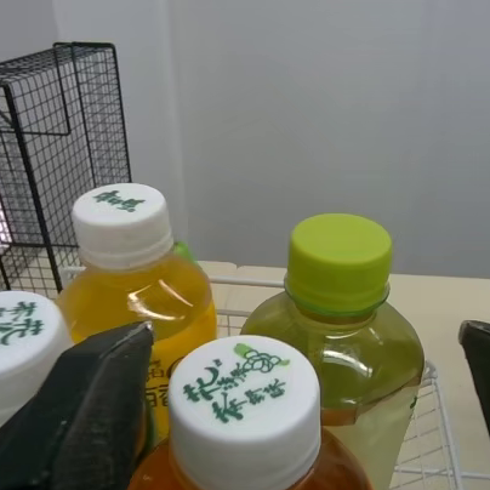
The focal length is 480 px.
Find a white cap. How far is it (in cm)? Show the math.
Position in the image: (243, 392)
Opposite edges: (171, 418), (319, 418)
Size in pixels = 319 - 171 = 148 px
Physical size ≈ 2.9 cm
Depth = focal length · physical size / size in pixels = 480 · 2.9 / 148 = 9.4 cm
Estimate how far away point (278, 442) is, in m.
0.087
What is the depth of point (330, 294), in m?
0.137
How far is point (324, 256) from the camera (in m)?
0.131
